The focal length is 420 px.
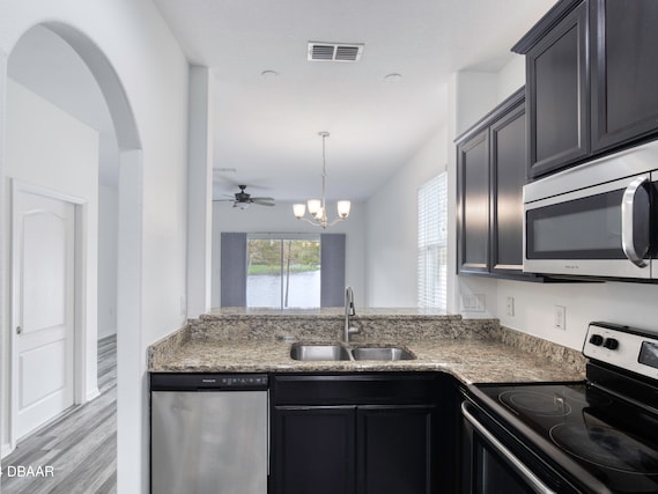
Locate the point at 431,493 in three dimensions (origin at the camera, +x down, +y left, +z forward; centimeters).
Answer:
(119, -50, 201)

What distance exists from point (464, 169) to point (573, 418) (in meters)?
1.57

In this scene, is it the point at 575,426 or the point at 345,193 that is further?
the point at 345,193

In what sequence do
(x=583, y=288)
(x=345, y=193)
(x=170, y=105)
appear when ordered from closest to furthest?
1. (x=583, y=288)
2. (x=170, y=105)
3. (x=345, y=193)

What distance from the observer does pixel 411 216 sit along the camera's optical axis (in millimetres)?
4918

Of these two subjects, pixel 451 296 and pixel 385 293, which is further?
pixel 385 293

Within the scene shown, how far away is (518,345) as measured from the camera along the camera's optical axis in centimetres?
240

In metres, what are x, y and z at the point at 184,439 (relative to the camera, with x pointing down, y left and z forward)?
(0.92, 0.69, 1.99)

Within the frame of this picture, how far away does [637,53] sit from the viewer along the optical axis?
1145 millimetres

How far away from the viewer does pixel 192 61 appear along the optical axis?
8.41 feet

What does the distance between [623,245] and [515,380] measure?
36.0 inches

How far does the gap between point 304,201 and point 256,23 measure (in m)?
6.30

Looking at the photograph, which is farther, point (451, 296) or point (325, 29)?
point (451, 296)

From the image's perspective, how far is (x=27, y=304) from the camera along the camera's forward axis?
3.38 m

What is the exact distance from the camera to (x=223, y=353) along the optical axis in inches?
90.1

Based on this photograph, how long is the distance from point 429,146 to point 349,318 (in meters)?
2.23

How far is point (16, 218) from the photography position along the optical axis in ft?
10.3

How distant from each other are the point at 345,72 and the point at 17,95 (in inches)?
95.2

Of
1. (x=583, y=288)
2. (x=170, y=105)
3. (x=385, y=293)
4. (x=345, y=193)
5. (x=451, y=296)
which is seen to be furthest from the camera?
(x=345, y=193)

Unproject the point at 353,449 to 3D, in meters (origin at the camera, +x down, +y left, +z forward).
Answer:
(0.98, -0.12, 2.02)

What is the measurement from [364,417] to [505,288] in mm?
1211

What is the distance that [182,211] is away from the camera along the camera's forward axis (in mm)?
2519

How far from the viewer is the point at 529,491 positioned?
4.08 feet
